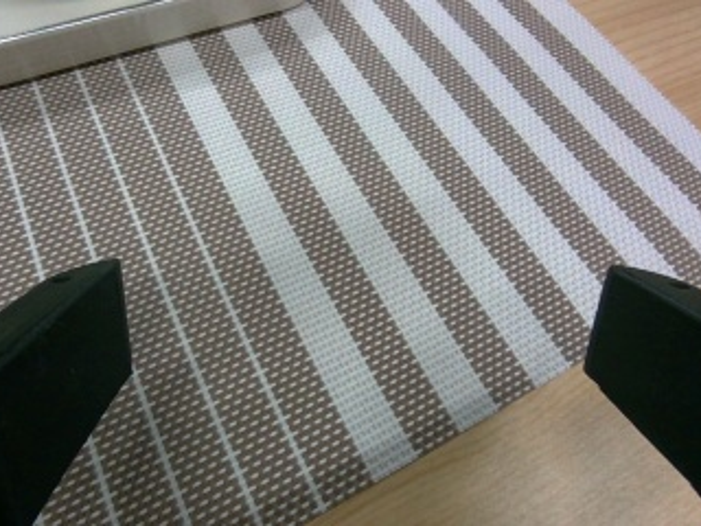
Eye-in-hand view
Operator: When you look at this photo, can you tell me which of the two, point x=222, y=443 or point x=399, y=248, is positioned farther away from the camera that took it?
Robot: Point x=399, y=248.
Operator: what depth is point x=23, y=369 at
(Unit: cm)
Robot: 5.7 cm.
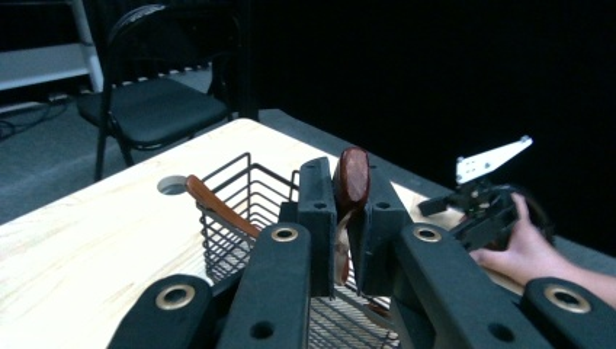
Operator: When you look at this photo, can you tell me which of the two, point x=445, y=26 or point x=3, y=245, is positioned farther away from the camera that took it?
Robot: Point x=445, y=26.
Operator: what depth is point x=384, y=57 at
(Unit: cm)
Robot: 134.2 cm.
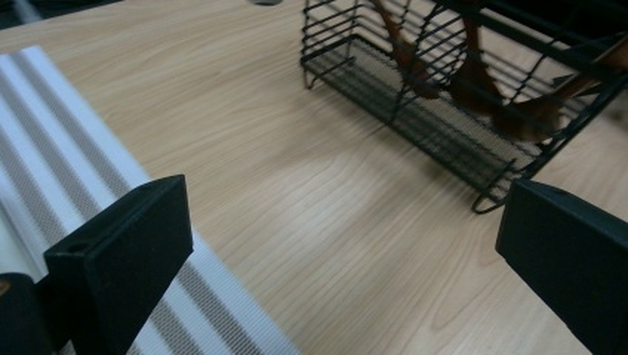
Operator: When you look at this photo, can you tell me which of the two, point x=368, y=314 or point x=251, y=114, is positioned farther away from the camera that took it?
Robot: Point x=251, y=114.
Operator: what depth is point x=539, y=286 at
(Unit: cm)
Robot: 7.5 cm.
